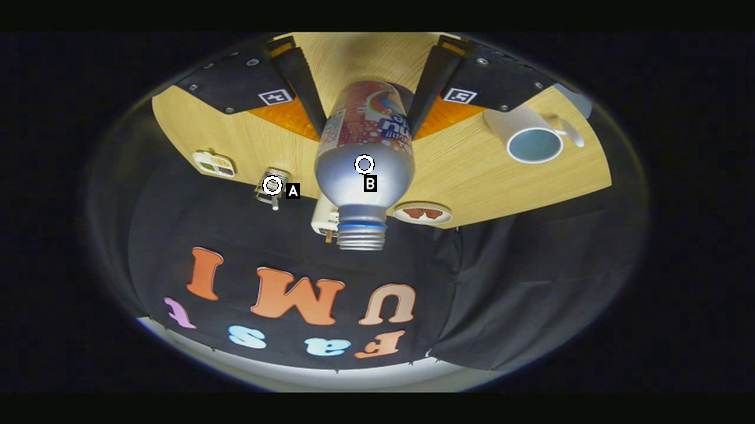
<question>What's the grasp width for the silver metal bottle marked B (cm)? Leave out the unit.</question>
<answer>5.6</answer>
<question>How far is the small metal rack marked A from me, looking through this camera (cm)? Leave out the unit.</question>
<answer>49.7</answer>
